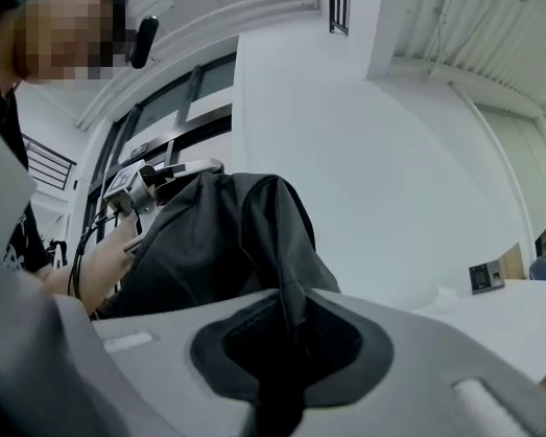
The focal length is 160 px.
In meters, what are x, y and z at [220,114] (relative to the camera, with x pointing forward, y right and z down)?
(1.533, -0.600, -1.137)

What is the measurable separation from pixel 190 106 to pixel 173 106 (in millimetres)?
402

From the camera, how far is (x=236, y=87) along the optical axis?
1.252 meters

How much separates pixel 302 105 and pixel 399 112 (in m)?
0.759

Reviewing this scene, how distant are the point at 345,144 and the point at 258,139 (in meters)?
0.586

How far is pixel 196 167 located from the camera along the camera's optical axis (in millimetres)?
244

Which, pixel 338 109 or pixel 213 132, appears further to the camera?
pixel 213 132

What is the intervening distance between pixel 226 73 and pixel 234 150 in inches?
91.87

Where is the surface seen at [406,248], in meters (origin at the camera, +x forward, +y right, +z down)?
(0.672, 0.713, 0.168)

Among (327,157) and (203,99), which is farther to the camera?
(203,99)

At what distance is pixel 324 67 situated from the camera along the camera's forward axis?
1.086 m

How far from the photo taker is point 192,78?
2167 mm

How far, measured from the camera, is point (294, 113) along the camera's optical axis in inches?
40.02

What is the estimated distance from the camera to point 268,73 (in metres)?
1.206

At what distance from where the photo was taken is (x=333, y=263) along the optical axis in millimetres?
759

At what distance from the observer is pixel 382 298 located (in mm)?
653

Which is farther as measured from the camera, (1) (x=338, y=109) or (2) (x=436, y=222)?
(1) (x=338, y=109)
